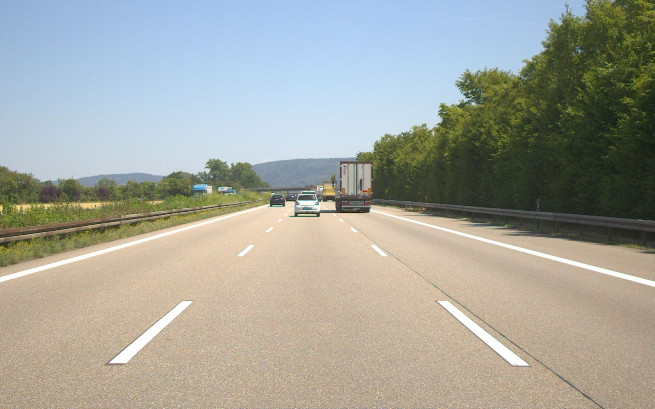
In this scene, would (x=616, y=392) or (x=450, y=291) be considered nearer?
(x=616, y=392)

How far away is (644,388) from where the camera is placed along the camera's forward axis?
9.13 metres

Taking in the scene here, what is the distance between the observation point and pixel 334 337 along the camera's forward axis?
1234cm

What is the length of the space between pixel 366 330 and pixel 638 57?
109 feet

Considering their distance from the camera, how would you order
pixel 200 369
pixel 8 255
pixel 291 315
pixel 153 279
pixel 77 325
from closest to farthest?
pixel 200 369, pixel 77 325, pixel 291 315, pixel 153 279, pixel 8 255

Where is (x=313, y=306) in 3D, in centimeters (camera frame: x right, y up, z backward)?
(-16, -141, -1559)

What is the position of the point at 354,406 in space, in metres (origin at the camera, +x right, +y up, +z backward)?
(0.20, -1.45, -8.29)

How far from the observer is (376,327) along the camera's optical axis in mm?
13188

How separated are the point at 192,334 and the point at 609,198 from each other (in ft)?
109

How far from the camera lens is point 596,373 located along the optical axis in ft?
32.5

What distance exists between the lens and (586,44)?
49.2 metres

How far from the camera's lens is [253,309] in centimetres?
1512

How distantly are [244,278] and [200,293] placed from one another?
2826 mm

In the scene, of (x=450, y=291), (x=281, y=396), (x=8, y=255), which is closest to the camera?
(x=281, y=396)

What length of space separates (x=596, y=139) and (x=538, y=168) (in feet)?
42.3

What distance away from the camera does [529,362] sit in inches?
412

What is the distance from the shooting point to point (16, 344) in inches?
458

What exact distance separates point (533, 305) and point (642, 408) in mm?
7489

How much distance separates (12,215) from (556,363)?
2334 centimetres

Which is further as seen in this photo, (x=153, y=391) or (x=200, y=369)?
(x=200, y=369)

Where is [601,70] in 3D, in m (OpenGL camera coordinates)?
(11.48, 5.37, -48.59)

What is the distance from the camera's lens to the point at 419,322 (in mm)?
13660

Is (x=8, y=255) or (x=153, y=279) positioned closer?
(x=153, y=279)
